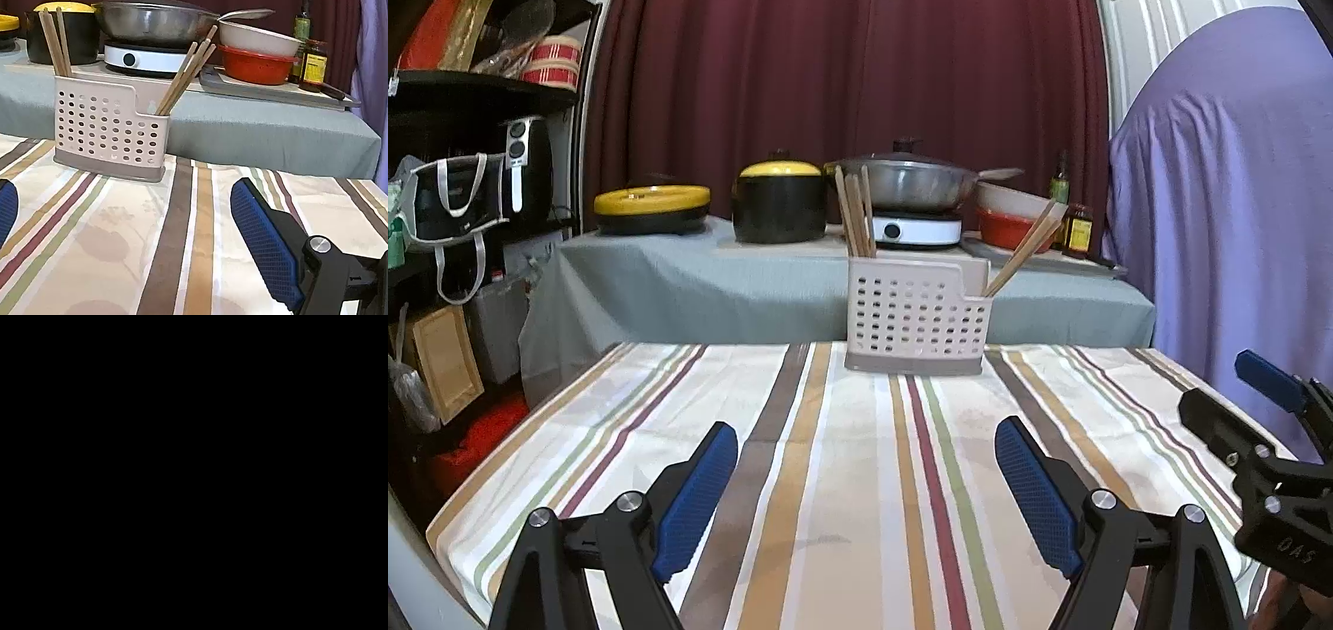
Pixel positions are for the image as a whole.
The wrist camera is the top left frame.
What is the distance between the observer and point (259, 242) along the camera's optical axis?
106 millimetres

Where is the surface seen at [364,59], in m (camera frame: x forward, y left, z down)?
(0.841, -0.571, -0.279)

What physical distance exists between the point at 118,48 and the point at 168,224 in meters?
0.450

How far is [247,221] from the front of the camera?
0.381ft

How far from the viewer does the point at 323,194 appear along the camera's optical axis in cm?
49.8

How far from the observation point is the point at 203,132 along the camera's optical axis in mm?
608

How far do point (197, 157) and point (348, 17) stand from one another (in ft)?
2.360

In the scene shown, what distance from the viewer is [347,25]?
858 millimetres

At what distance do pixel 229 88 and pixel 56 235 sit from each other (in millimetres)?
491

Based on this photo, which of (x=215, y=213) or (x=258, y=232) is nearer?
(x=258, y=232)

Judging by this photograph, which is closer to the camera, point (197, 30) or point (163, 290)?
point (163, 290)

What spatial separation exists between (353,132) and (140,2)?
1.787 ft

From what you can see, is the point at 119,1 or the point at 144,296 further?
the point at 119,1

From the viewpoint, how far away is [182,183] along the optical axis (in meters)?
0.483

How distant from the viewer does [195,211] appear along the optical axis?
41.3 cm

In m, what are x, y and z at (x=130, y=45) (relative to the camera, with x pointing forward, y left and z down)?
(0.640, 0.138, -0.251)

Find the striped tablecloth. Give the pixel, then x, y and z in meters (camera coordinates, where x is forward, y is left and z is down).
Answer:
(150,277), at (0.283, 0.038, 0.120)

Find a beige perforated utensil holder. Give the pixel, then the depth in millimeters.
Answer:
[110, 128], 441 millimeters

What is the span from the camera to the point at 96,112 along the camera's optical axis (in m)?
0.431
